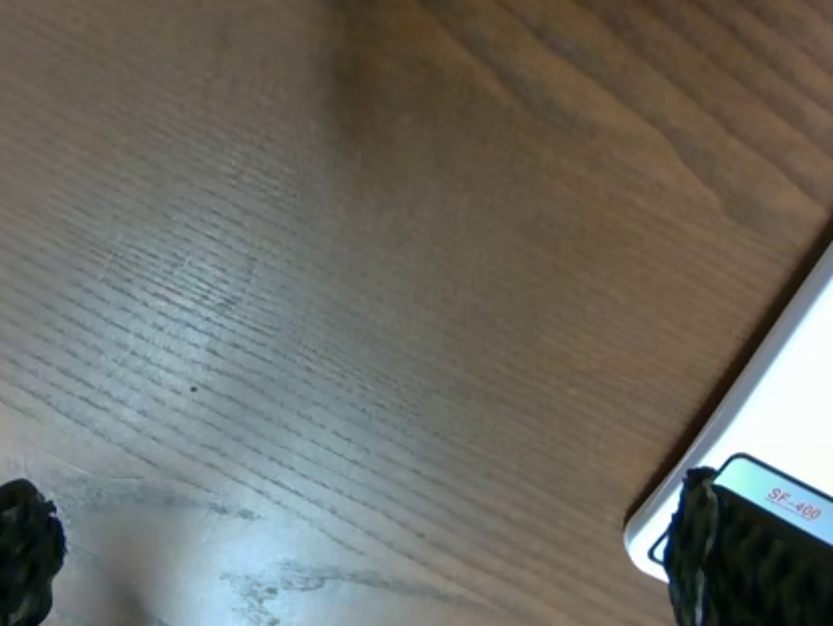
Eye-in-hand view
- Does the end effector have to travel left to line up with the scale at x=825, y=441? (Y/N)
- N
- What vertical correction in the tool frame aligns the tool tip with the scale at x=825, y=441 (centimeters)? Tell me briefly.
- Move the gripper 7.6 cm down.
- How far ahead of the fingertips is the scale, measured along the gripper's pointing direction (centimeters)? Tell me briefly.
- The scale is 11.3 cm ahead.
